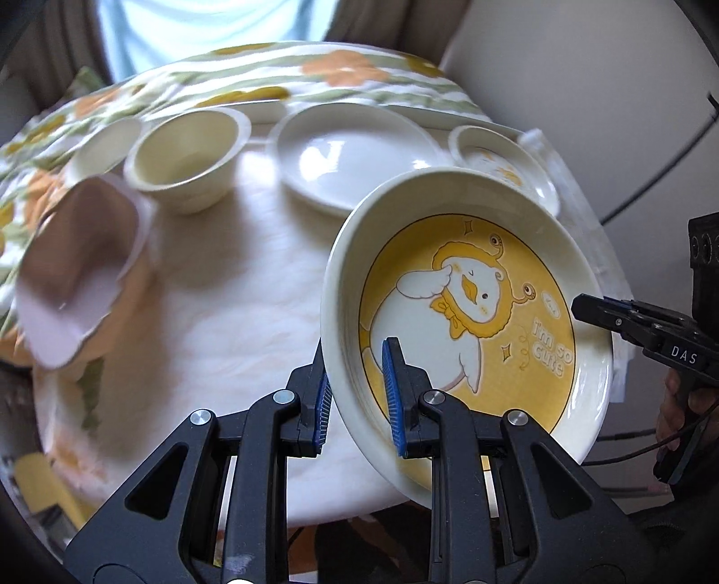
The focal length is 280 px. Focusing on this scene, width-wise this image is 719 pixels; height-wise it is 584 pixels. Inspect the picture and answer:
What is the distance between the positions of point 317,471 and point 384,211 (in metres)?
0.17

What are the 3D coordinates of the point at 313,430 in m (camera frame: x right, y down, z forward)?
(-0.012, 0.042, 0.066)

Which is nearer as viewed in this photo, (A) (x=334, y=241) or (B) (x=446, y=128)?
(A) (x=334, y=241)

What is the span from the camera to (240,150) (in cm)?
20.7

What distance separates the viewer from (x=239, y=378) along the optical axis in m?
0.17

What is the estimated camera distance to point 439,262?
148 millimetres

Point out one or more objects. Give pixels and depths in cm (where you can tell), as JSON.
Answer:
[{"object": "cream bowl", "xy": [188, 156], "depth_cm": 23.7}, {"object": "duck-print plate", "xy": [504, 161], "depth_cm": 37.4}, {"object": "round table", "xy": [233, 287], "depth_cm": 20.9}, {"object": "plain white plate", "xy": [354, 156], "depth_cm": 31.1}, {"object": "smaller white bowl", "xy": [108, 143]}, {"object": "wall", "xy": [584, 90]}]

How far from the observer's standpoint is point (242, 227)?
24.3cm

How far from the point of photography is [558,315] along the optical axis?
0.472 feet

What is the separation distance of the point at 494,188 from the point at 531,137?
362 mm

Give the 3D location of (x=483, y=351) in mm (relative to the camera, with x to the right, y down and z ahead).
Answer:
(64, 39, 128)

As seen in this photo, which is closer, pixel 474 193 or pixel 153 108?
pixel 474 193

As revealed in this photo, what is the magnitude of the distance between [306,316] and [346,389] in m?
0.13

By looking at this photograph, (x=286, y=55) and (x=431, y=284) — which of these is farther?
(x=286, y=55)

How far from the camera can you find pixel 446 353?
12.6cm

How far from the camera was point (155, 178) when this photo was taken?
21.9 centimetres

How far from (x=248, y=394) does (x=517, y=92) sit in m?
1.19

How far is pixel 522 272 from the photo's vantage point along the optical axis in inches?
6.01
